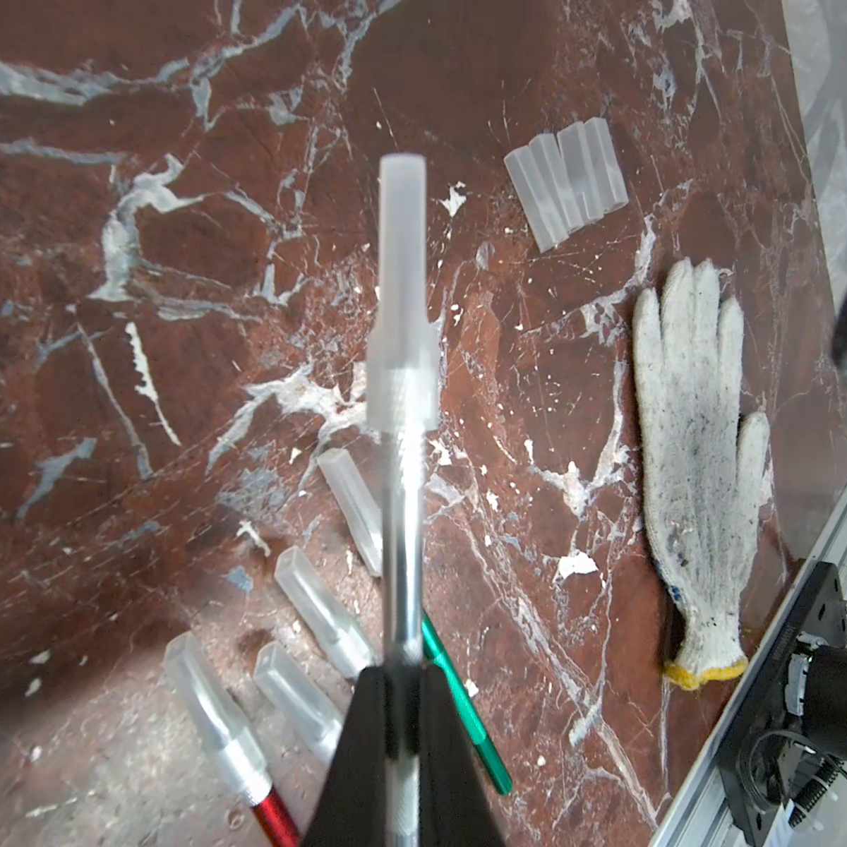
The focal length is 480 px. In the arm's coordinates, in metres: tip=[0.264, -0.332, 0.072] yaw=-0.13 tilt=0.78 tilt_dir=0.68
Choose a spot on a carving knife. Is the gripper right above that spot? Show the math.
Carving knife: pixel (404, 513)
Spot straight below the gripper: (302, 620)
Error right in the picture ≈ -0.008 m (measured in the arm's xy plane; from this camera angle, the point appears right of the landing spot)
Error up in the picture ≈ 0.034 m
Picture right, in the arm's axes = (cos(yaw), sin(yaw)) = (cos(-0.13), sin(-0.13)) = (0.992, -0.130)
Picture up, in the arm's axes = (-sin(yaw), cos(yaw)) = (0.130, 0.992)
Move = error right × picture right + error up × picture up = -0.008 × (0.992, -0.130) + 0.034 × (0.130, 0.992) = (-0.004, 0.035) m
Target = tip + move = (0.264, -0.332) + (-0.004, 0.035) = (0.260, -0.297) m
Length of the move = √((-0.004)² + 0.035²) = 0.035 m
Lined up (within 0.02 m)? 0.035 ≥ 0.02, so no
